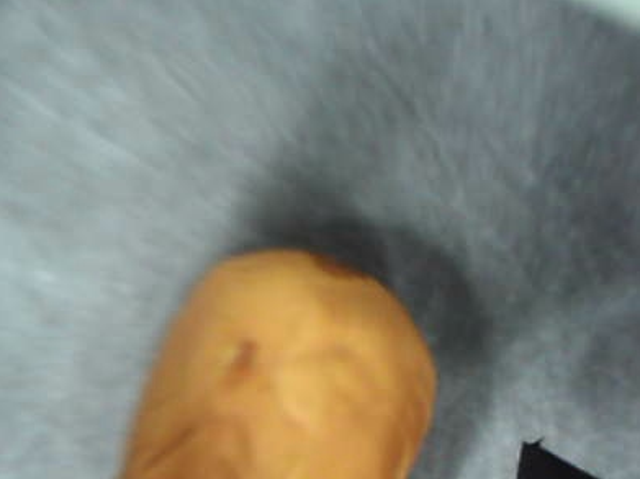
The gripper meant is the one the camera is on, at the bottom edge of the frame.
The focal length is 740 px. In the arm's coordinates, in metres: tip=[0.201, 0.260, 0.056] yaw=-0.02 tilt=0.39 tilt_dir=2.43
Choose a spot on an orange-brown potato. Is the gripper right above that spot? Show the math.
Orange-brown potato: at (283, 419)
Spot straight below the gripper: (249, 472)
Gap right in the picture ≈ 0.008 m
Gap up in the picture ≈ 0.012 m
Picture right, in the arm's axes = (cos(yaw), sin(yaw)) = (cos(-0.02), sin(-0.02)) = (1.000, -0.020)
Picture up, in the arm's axes = (-sin(yaw), cos(yaw)) = (0.020, 1.000)
Move = gap right × picture right + gap up × picture up = 0.008 × (1.000, -0.020) + 0.012 × (0.020, 1.000) = (0.008, 0.012) m
Target = tip + move = (0.201, 0.260) + (0.008, 0.012) = (0.209, 0.272) m
Distance to move = √(0.008² + 0.012²) = 0.014 m
Lined up (within 0.02 m)? 0.014 < 0.02, so yes
